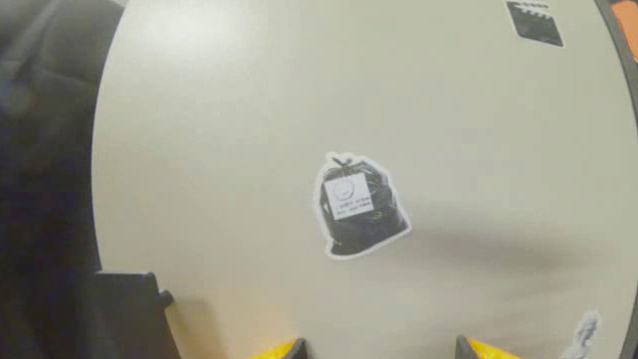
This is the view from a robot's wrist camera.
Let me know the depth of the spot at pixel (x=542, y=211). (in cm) It's roughly 16.0 cm from the lens.
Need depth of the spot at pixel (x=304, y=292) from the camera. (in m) I'd estimate 0.157 m.
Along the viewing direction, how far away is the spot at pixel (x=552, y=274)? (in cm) It's about 15.5 cm away.
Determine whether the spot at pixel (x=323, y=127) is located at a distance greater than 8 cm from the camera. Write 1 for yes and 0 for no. 1
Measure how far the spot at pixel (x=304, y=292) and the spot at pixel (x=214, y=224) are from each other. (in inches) Around 2.4 in.
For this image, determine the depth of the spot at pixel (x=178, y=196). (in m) Somewhere near 0.162 m.
